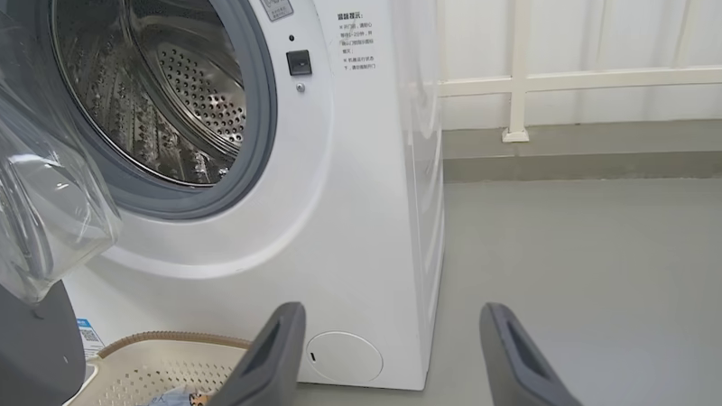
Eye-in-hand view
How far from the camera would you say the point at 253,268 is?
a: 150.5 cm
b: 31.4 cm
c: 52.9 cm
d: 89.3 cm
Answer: c
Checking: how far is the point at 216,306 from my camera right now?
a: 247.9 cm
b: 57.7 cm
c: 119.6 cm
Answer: b
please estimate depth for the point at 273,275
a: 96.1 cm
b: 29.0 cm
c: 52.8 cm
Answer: c
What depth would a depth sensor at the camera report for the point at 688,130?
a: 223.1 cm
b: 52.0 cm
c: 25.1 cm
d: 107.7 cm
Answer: d
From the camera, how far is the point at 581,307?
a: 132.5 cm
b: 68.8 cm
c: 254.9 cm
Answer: b
